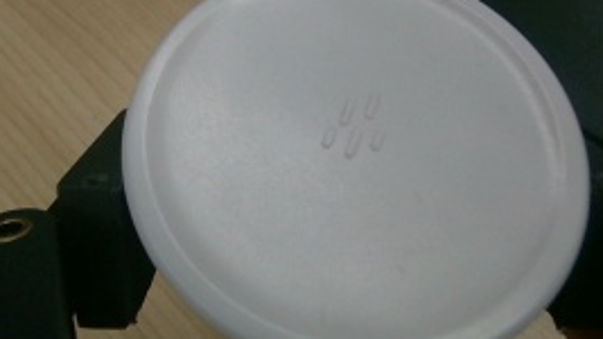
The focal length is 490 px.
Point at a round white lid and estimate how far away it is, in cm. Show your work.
Position in the image: (357, 181)
Edge pixels: (208, 318), (504, 23)
Size in the image = √((504 − 208)² + (318 − 23)²) = 418 px
Actual size ≈ 6.2 cm
Distance from the camera = focal length × actual size ÷ size in the image = 490 × 6.2 ÷ 418 = 7.3 cm
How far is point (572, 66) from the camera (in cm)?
23.3
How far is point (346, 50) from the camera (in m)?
0.08
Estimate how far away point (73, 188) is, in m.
0.07
